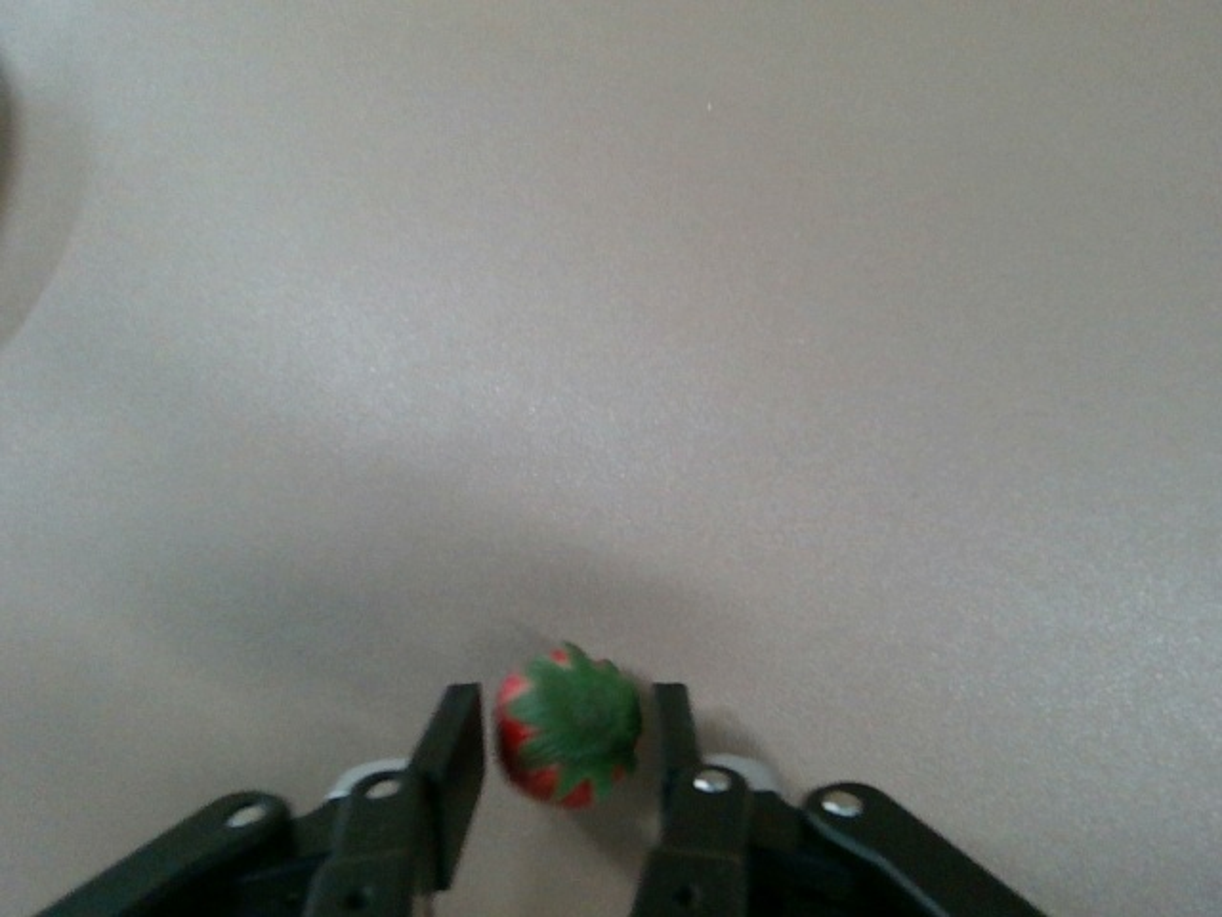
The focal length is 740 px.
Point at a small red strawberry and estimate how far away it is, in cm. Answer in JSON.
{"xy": [568, 730], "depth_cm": 14.6}
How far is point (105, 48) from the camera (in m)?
0.271
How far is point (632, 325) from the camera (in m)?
0.202
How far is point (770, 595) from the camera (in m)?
0.177
